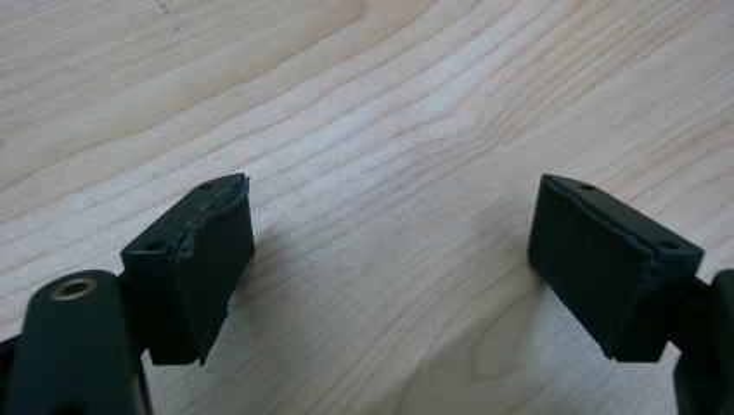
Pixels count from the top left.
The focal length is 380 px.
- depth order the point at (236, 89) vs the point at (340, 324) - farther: The point at (236, 89).
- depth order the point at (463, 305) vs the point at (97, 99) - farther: The point at (97, 99).
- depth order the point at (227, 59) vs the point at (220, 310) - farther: The point at (227, 59).
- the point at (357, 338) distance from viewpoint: 9.3 cm.
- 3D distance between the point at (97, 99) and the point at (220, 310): 9.5 cm.
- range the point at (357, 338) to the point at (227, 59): 10.4 cm.
